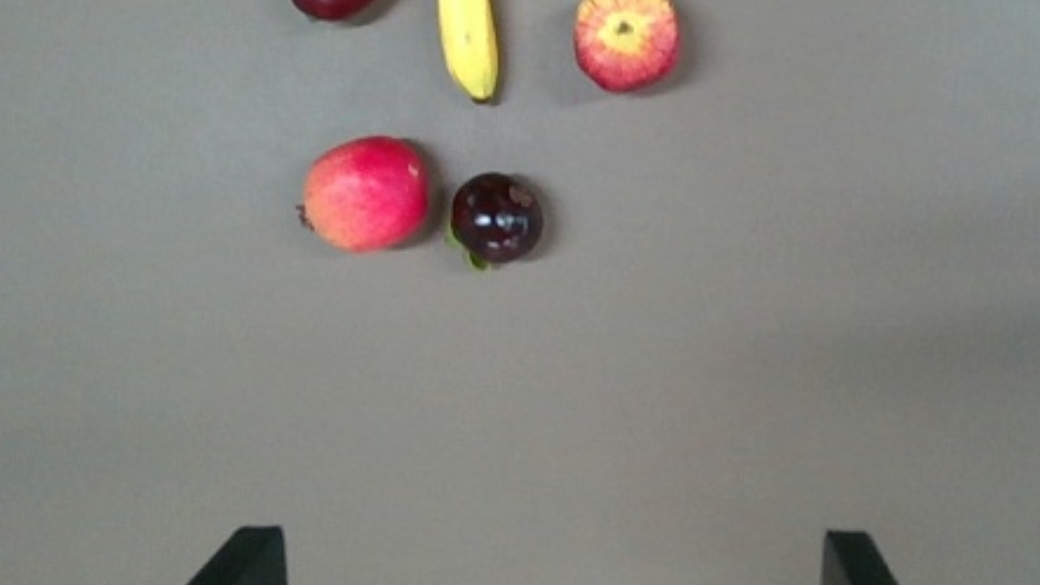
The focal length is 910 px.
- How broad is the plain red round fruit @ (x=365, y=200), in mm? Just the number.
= 78
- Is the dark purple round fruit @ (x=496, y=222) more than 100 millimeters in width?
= No
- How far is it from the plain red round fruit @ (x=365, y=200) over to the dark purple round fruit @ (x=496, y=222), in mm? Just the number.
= 84
